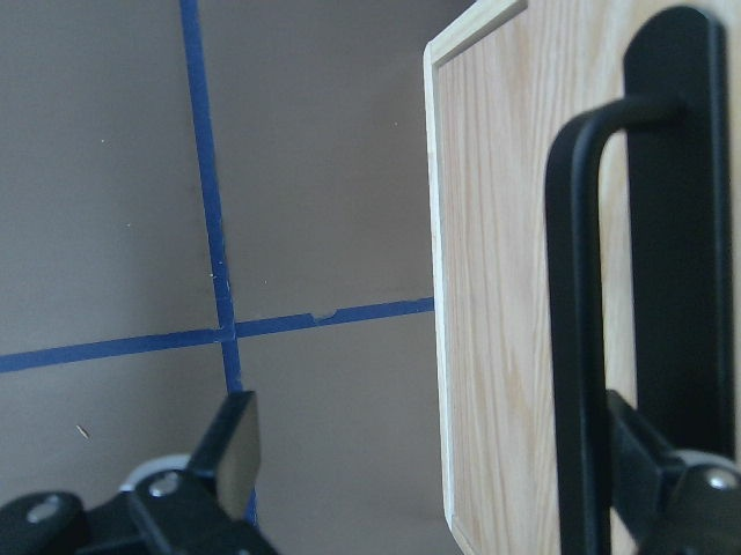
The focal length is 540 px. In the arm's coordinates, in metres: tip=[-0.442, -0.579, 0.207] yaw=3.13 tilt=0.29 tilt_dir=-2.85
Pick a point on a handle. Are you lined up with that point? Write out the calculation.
Handle: at (573, 346)
Where the gripper would land: (319, 298)
Offset right in the image ≈ 0.028 m
Offset up in the image ≈ 0.023 m (as if seen from straight overhead; perspective puts the point's pixel below the landing spot)
Image right, in the arm's axes = (cos(yaw), sin(yaw)) = (cos(3.13), sin(3.13)) = (-1.000, 0.012)
Image up, in the arm's axes = (-sin(yaw), cos(yaw)) = (-0.012, -1.000)
Move = offset right · image right + offset up · image up = 0.028 · (-1.000, 0.012) + 0.023 · (-0.012, -1.000) = (-0.028, -0.023) m
Target = tip + move = (-0.442, -0.579) + (-0.028, -0.023) = (-0.470, -0.602) m
Distance to move = √((-0.028)² + (-0.023)²) = 0.036 m
Lined up (within 0.02 m)? 0.036 ≥ 0.02, so no
